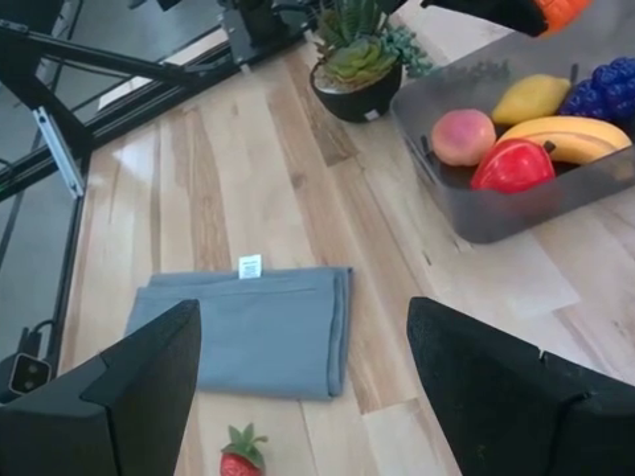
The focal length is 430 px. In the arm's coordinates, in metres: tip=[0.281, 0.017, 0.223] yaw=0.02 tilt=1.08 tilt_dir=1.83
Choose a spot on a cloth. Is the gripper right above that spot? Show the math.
Cloth: pixel (273, 315)
Where the gripper would land: (426, 475)
Offset right in the image ≈ -0.103 m
Offset up in the image ≈ 0.135 m
Image right, in the arm's axes = (cos(yaw), sin(yaw)) = (cos(0.02), sin(0.02)) = (1.000, 0.020)
Image up, in the arm's axes = (-sin(yaw), cos(yaw)) = (-0.020, 1.000)
Move = offset right · image right + offset up · image up = -0.103 · (1.000, 0.020) + 0.135 · (-0.020, 1.000) = (-0.106, 0.133) m
Target = tip + move = (0.281, 0.017) + (-0.106, 0.133) = (0.175, 0.150) m
Distance to move = √((-0.106)² + 0.133²) = 0.170 m
Lined up (within 0.02 m)? 0.170 ≥ 0.02, so no
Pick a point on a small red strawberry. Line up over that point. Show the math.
Small red strawberry: pixel (241, 450)
Where the gripper would land: (426, 475)
Offset right in the image ≈ -0.125 m
Offset up in the image ≈ 0.021 m
Image right, in the arm's axes = (cos(yaw), sin(yaw)) = (cos(0.02), sin(0.02)) = (1.000, 0.020)
Image up, in the arm's axes = (-sin(yaw), cos(yaw)) = (-0.020, 1.000)
Move = offset right · image right + offset up · image up = -0.125 · (1.000, 0.020) + 0.021 · (-0.020, 1.000) = (-0.125, 0.019) m
Target = tip + move = (0.281, 0.017) + (-0.125, 0.019) = (0.156, 0.036) m
Distance to move = √((-0.125)² + 0.019²) = 0.126 m
Lined up before the move (within 0.02 m)? 0.126 ≥ 0.02, so no
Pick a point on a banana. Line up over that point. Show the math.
Banana: pixel (585, 138)
Where the gripper would land: (426, 475)
Offset right in the image ≈ 0.171 m
Offset up in the image ≈ 0.213 m
Image right, in the arm's axes = (cos(yaw), sin(yaw)) = (cos(0.02), sin(0.02)) = (1.000, 0.020)
Image up, in the arm's axes = (-sin(yaw), cos(yaw)) = (-0.020, 1.000)
Move = offset right · image right + offset up · image up = 0.171 · (1.000, 0.020) + 0.213 · (-0.020, 1.000) = (0.167, 0.216) m
Target = tip + move = (0.281, 0.017) + (0.167, 0.216) = (0.448, 0.233) m
Distance to move = √(0.167² + 0.216²) = 0.273 m
Lined up before the move (within 0.02 m)? 0.273 ≥ 0.02, so no
